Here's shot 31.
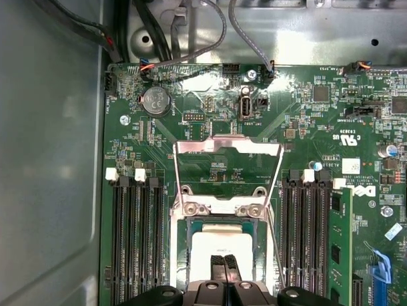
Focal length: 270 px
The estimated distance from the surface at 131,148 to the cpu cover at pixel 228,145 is 8.8 centimetres.
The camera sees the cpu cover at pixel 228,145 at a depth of 14.3 centimetres.
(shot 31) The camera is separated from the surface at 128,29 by 22.0 centimetres.
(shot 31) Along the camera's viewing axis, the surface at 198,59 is 21.2 centimetres out.
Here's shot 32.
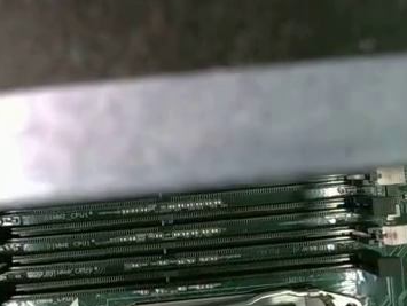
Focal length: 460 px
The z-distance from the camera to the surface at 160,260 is 16.4 centimetres.
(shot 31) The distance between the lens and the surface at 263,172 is 19.5 centimetres.
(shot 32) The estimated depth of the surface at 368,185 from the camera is 16.1 centimetres.
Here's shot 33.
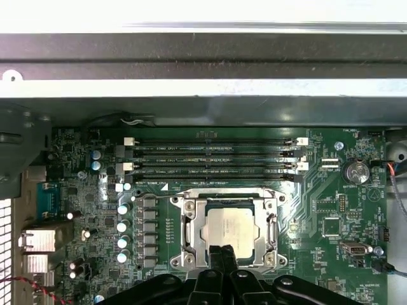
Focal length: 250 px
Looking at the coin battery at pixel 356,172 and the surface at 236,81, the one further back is the coin battery at pixel 356,172.
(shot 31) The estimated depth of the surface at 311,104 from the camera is 19.6 centimetres.
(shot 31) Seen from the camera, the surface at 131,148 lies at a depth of 19.9 centimetres.
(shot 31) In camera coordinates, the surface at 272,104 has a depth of 19.7 centimetres.
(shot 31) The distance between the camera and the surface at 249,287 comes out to 10.7 centimetres.
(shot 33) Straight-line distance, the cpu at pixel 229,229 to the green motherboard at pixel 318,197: 8.5 centimetres.
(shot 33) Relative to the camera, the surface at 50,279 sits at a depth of 20.4 centimetres.
